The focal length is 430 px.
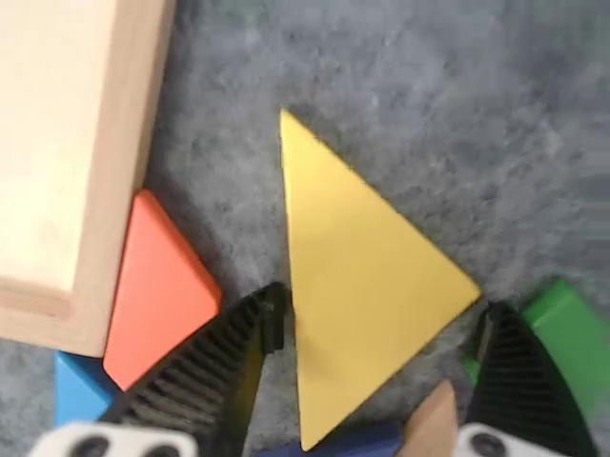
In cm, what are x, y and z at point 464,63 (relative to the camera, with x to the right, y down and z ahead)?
(3.9, -3.8, 10.3)

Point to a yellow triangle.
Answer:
(362, 287)

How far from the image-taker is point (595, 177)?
4.37 inches

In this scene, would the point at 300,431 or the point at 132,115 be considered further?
the point at 300,431

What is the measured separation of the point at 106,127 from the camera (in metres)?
0.103

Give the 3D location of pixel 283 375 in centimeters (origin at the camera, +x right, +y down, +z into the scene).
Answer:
(-0.5, 4.5, 12.8)

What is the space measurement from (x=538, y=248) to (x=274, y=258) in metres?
0.071

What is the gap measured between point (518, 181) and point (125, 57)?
0.100 meters

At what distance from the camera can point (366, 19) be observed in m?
0.099

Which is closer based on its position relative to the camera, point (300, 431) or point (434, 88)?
point (434, 88)

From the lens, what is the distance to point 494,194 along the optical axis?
4.41 inches

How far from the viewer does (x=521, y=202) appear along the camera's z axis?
0.113 metres

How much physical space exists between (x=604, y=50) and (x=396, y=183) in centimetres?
5.7

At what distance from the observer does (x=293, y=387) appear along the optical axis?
12.9 cm

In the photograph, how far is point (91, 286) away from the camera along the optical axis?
4.44 inches

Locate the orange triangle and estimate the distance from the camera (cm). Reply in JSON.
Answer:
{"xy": [157, 290], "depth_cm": 11.3}

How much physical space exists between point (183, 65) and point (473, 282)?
9.1 cm

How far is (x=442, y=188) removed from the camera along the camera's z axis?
4.39 inches
